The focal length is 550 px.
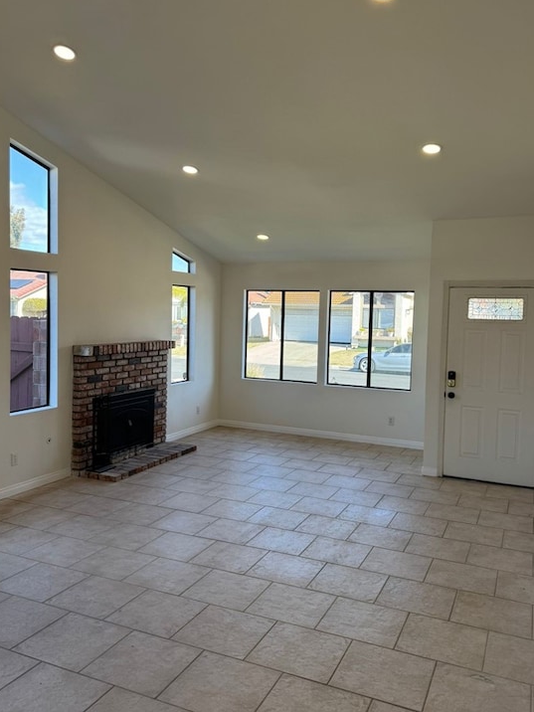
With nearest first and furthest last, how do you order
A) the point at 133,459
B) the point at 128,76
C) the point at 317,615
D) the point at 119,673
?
the point at 119,673 → the point at 317,615 → the point at 128,76 → the point at 133,459

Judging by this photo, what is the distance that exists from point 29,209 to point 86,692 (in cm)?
402

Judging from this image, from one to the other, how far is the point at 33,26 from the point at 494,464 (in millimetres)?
5299

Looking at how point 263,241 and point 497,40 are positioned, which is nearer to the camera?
point 497,40

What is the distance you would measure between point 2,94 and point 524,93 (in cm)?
386

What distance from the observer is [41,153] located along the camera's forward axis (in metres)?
4.97

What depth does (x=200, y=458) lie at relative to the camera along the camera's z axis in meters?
6.30

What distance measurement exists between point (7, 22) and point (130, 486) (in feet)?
12.5

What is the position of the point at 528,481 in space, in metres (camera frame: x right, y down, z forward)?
(2.54, 1.22, 5.38)

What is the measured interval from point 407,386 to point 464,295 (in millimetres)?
1763

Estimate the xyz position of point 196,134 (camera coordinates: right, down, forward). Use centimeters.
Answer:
(-57, -180, 446)

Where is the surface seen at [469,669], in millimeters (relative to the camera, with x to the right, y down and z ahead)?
(950, 1468, 2624)

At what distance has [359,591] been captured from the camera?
3.34 meters

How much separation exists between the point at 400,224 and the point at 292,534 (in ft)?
11.1

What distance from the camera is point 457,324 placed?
5564 millimetres

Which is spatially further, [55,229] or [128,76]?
[55,229]

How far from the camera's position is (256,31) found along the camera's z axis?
3.14 metres

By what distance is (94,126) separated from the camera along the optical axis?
4.61 m

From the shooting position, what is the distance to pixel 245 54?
11.1 ft

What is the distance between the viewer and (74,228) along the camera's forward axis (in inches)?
212

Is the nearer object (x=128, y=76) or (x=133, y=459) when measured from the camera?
(x=128, y=76)

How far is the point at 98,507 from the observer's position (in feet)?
15.4

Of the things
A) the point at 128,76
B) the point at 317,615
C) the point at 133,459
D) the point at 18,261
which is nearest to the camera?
the point at 317,615
